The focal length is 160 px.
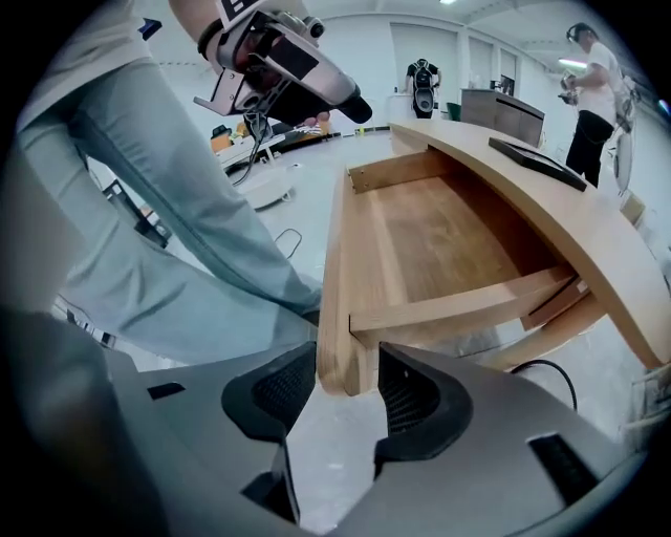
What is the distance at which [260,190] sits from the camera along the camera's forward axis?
98.9 cm

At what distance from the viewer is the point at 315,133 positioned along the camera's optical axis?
2.501m

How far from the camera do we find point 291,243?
2.601 feet

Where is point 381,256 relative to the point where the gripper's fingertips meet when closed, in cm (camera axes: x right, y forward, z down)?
(5.2, 7.7, -6.6)

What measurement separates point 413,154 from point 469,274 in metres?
0.273

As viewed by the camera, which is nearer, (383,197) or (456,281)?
(456,281)

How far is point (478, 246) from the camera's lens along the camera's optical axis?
181 millimetres

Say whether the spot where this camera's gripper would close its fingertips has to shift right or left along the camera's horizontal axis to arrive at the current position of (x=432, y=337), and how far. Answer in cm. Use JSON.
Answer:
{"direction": "right", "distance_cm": 8.0}

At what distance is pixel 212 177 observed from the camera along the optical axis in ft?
0.676

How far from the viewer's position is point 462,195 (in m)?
0.249

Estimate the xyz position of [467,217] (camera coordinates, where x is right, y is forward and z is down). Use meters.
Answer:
(0.205, 0.217, -0.083)

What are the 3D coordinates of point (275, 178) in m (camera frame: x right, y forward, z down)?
(-0.494, 1.010, -0.647)

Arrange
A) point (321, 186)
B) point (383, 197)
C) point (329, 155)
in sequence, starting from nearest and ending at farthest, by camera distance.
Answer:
1. point (383, 197)
2. point (321, 186)
3. point (329, 155)

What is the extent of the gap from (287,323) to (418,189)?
16.90 inches

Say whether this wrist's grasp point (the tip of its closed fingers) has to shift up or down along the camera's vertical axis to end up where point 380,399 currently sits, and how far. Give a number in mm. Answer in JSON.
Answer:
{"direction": "down", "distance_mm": 301}

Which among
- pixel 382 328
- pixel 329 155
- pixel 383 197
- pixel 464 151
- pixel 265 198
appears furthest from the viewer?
pixel 329 155

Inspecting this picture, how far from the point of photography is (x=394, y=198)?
0.284 metres

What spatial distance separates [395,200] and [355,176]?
12.4 centimetres

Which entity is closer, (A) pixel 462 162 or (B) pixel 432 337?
(B) pixel 432 337

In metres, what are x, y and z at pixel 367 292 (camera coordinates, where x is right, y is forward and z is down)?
(0.025, 0.161, 0.025)

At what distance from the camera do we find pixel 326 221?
0.870 meters

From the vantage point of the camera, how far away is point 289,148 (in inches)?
102.98

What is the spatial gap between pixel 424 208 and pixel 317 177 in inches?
53.90

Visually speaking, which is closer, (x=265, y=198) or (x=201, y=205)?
(x=201, y=205)

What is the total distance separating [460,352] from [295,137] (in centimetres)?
364.2

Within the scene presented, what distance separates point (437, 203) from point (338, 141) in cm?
320.8

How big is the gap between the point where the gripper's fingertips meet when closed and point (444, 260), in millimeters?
175
